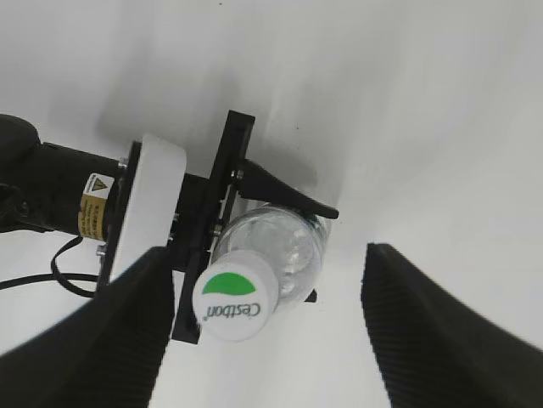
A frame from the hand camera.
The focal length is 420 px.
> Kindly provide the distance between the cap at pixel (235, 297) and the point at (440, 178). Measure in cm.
21.4
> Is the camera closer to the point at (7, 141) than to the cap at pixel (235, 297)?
no
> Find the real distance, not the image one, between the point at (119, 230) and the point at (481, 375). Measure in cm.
15.8
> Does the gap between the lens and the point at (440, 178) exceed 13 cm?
yes
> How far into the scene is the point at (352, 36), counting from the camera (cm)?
31.5
